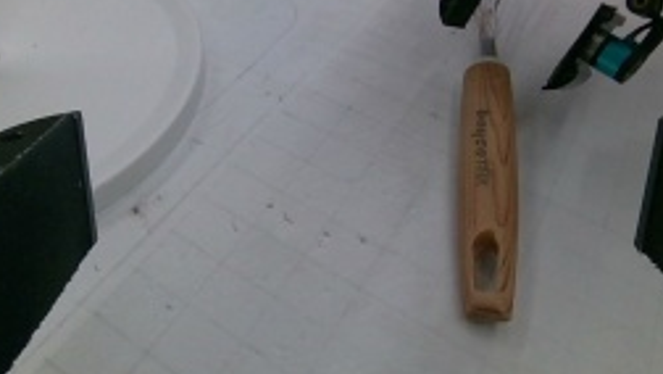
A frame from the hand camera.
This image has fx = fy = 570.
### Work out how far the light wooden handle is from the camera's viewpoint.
223mm

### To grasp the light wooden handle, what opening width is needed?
23mm

